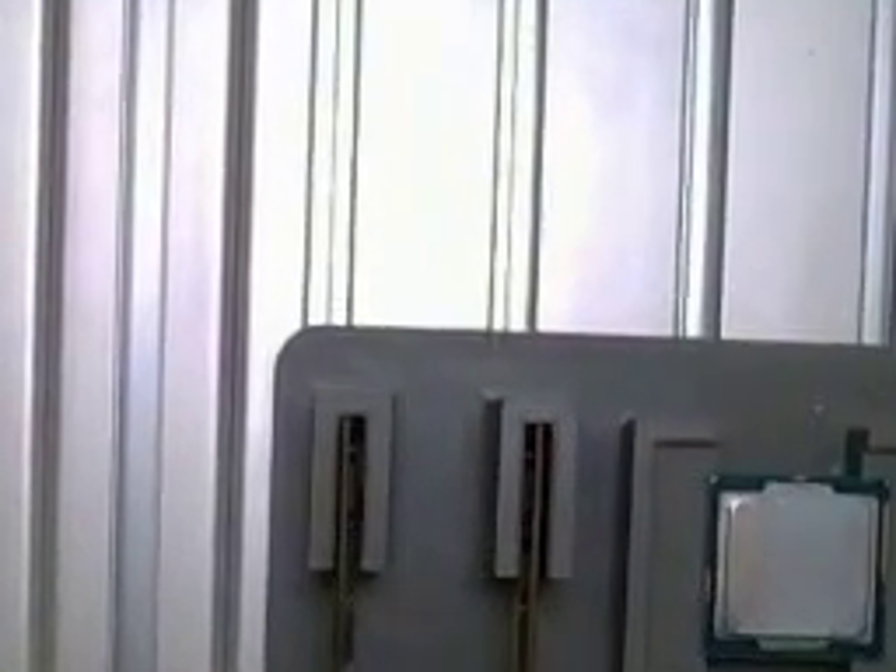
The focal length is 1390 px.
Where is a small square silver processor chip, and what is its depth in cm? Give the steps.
Location: (799, 540)
Endpoints: (796, 481), (796, 649)
Apparent size = 649 - 481 = 168 px
True size: about 3.4 cm
Depth = focal length * true size / apparent size = 1390 * 3.4 / 168 = 28.1 cm
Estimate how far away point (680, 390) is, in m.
0.284
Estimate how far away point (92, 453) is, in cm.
29.6
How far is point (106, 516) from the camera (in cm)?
29.6
